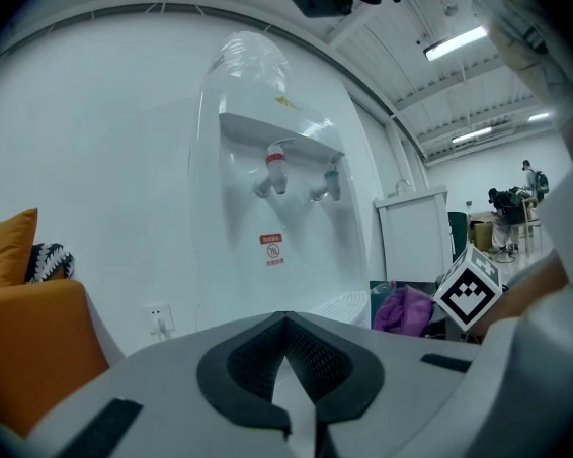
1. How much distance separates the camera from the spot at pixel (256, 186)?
It's 20.3 cm away.
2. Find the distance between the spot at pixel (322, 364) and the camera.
Roughly 6.2 cm.
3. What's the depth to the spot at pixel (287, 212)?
Maybe 22.9 cm.
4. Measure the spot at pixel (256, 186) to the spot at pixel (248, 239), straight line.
Estimated: 7.3 cm.
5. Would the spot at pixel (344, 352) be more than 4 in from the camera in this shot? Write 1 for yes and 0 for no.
0
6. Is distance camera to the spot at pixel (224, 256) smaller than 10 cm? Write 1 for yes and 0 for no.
0
